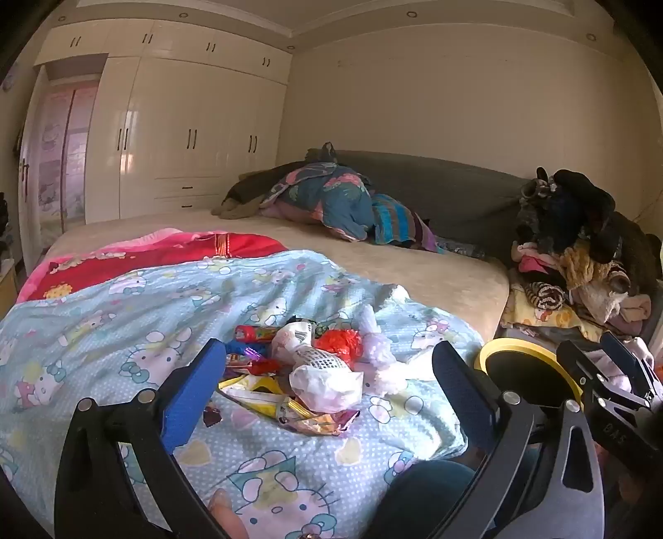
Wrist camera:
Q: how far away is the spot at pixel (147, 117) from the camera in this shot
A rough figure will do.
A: Approximately 1.7 m
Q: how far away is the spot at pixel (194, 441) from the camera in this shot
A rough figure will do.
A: Approximately 0.2 m
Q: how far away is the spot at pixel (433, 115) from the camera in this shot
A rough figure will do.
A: Approximately 1.7 m
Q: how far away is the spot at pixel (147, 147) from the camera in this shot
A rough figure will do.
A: Approximately 1.8 m
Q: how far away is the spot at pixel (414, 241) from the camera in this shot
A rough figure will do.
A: Approximately 1.3 m
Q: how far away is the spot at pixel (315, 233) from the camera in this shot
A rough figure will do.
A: Approximately 1.4 m
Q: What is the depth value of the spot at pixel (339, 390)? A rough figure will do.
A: Approximately 0.2 m
